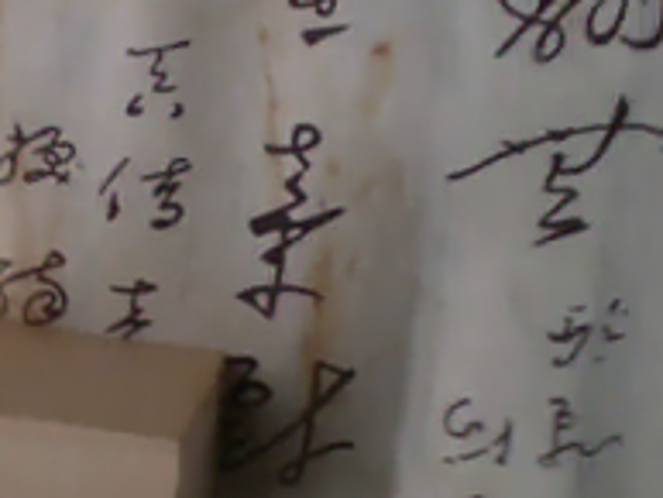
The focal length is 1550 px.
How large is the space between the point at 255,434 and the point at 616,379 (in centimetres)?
8.1

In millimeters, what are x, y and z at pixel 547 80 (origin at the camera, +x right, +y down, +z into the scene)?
(44, -34, 327)

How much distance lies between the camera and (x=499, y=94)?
32.8cm

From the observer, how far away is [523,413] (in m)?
0.350

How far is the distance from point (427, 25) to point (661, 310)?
0.080m

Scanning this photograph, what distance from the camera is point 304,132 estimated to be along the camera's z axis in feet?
1.094

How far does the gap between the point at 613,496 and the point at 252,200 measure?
0.347 feet

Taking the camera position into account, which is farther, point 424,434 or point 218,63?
point 424,434

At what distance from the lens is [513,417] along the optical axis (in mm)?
351

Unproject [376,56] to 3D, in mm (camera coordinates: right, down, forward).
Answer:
(9, -40, 327)

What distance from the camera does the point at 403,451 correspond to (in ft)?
1.162

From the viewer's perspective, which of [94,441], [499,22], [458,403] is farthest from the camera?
[458,403]

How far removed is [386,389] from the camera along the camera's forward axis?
1.148 feet

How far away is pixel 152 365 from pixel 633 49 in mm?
120

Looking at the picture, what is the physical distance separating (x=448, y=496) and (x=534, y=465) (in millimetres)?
21

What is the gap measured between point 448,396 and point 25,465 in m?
0.100

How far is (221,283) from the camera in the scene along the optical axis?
1.133 ft

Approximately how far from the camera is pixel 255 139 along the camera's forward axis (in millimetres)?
335

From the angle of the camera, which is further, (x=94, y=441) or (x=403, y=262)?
(x=403, y=262)

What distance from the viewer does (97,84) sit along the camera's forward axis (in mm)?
334

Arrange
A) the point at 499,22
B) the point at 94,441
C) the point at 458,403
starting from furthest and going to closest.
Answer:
the point at 458,403 > the point at 499,22 > the point at 94,441

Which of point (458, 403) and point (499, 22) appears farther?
point (458, 403)

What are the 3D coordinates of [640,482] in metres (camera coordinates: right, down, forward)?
(0.069, 0.053, 0.354)
